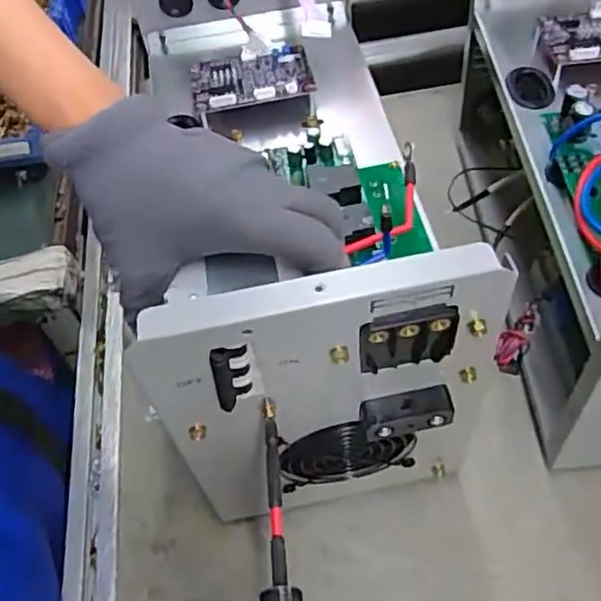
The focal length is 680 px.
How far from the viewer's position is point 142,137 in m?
0.316

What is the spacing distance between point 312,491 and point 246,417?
0.175 meters

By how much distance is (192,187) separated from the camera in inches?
12.09

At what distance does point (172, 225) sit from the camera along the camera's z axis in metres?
0.311

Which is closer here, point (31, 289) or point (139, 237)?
point (139, 237)

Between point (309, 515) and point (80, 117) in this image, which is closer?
point (80, 117)

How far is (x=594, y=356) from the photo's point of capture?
391 millimetres

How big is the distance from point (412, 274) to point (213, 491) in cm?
24.9

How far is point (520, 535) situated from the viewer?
506 mm

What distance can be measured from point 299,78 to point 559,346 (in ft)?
0.910

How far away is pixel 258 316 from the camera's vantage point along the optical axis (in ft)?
0.977

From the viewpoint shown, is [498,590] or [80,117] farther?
[498,590]

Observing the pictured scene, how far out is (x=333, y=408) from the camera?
392 millimetres

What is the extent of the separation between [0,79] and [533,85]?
387 millimetres

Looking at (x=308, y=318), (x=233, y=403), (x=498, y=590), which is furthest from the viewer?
(x=498, y=590)

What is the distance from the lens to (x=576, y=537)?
50.3 cm

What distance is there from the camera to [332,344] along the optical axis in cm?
32.7

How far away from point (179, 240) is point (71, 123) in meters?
0.074

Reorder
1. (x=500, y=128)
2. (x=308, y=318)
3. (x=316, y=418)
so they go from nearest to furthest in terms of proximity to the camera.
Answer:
1. (x=308, y=318)
2. (x=316, y=418)
3. (x=500, y=128)

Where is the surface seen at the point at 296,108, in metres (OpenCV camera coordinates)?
(-0.003, -0.147, 0.502)

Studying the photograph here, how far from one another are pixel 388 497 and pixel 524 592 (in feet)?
0.354

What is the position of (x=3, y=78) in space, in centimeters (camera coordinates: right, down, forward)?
(-13.9, -10.4, 30.6)

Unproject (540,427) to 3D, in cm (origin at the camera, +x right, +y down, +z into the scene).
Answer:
(17.9, 9.3, 52.1)
